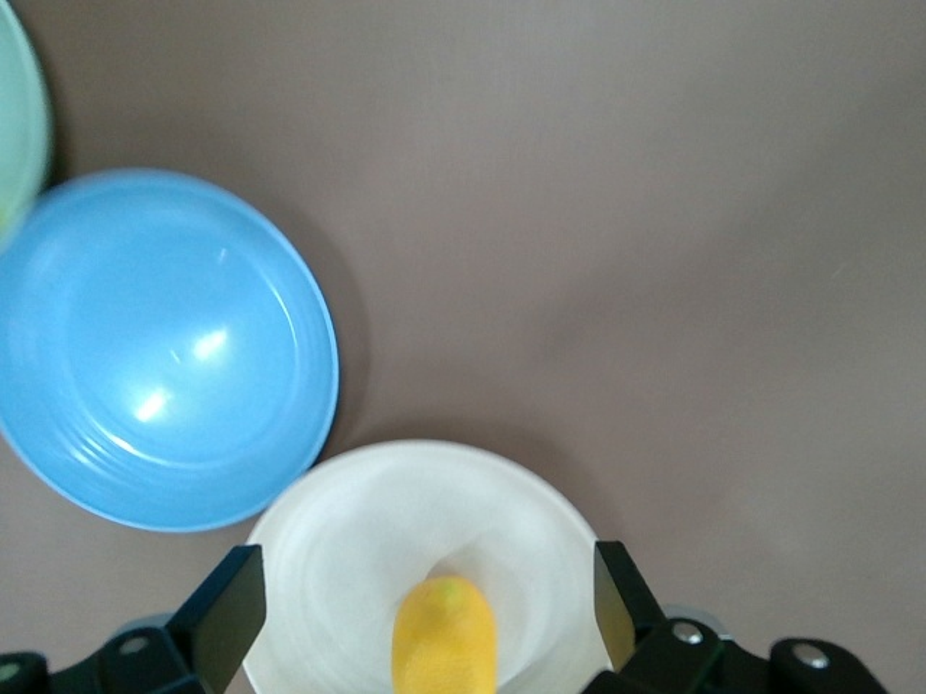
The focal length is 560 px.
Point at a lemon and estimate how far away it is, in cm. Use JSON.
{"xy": [444, 651], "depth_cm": 28.3}
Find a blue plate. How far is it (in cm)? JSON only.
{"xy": [168, 350], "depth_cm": 31.4}
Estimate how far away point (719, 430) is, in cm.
33.0
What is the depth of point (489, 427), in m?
0.327
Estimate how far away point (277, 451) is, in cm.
31.5
